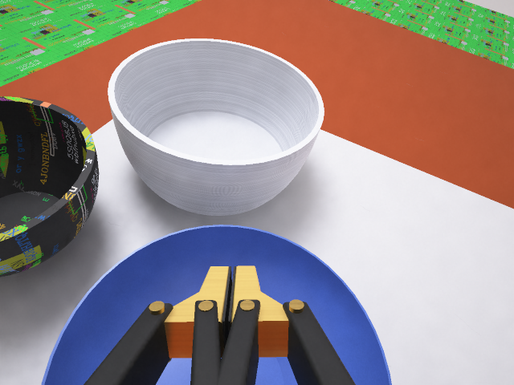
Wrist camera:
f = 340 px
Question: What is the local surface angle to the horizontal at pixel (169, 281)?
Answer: 51°

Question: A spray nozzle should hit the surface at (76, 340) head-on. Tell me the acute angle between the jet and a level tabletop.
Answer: 19°

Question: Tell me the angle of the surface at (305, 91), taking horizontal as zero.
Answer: 89°

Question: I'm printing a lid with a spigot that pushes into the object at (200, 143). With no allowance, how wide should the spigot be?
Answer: 16.1 cm

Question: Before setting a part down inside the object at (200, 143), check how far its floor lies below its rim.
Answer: 7.2 cm

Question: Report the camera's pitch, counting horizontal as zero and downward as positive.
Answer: 49°

